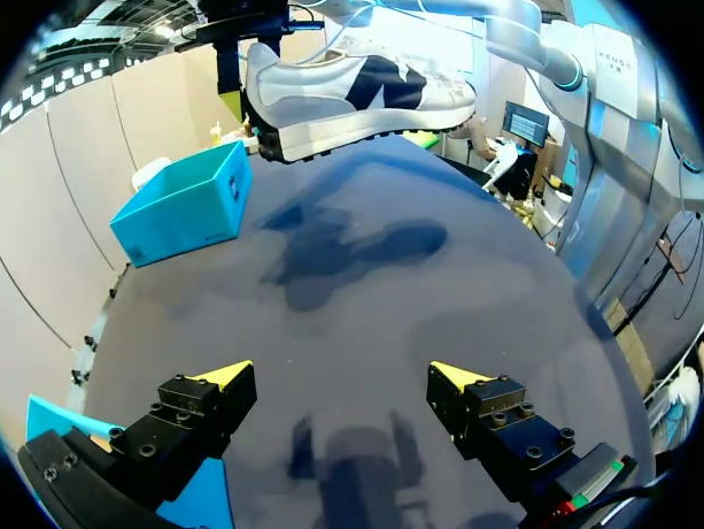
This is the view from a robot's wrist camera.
| lens-to-spot at pixel <215, 275> distance | 39 cm |
| lens-to-shoe at <357, 85> distance | 17 cm |
| lens-to-spot at pixel <238, 232> distance | 48 cm |
